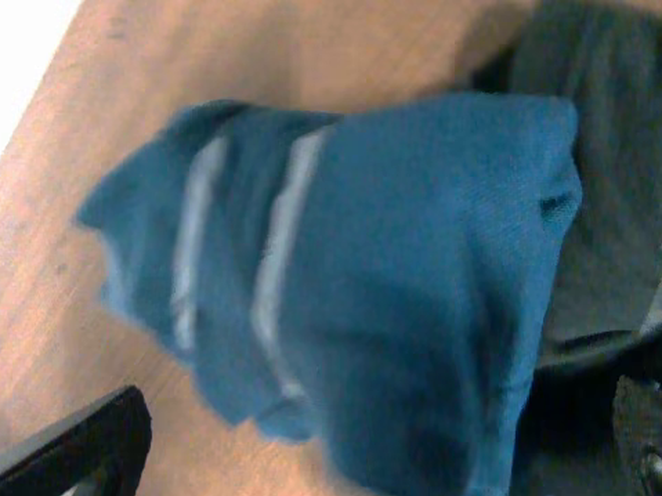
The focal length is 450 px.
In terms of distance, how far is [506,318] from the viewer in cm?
11.6

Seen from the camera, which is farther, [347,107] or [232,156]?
[347,107]

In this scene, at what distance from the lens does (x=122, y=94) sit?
302mm

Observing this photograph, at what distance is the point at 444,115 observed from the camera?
12.1 cm

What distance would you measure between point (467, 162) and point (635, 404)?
0.215 feet

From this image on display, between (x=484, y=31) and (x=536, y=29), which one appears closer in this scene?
(x=536, y=29)

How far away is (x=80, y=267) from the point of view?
0.326m

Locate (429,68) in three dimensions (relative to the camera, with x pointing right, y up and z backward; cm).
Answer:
(4.5, 8.1, -20.0)

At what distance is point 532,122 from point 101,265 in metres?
0.292

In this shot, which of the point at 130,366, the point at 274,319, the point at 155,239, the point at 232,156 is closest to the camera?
the point at 274,319

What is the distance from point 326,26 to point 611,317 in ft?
0.607

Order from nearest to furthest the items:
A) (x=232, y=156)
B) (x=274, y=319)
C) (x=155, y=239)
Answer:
(x=274, y=319)
(x=232, y=156)
(x=155, y=239)

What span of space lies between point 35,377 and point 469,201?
0.372 m

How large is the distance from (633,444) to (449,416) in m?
0.053

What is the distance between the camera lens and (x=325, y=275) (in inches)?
5.24

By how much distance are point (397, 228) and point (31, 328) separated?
1.149 feet

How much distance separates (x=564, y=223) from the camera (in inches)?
4.90

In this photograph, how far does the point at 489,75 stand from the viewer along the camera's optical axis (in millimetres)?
186

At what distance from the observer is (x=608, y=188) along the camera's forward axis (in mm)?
131

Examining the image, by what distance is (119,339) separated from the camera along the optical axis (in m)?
0.306

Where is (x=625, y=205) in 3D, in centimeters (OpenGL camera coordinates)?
(8.9, 1.3, -12.9)

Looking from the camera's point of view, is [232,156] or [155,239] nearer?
[232,156]

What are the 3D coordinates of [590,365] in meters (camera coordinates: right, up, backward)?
(0.088, -0.040, -0.145)
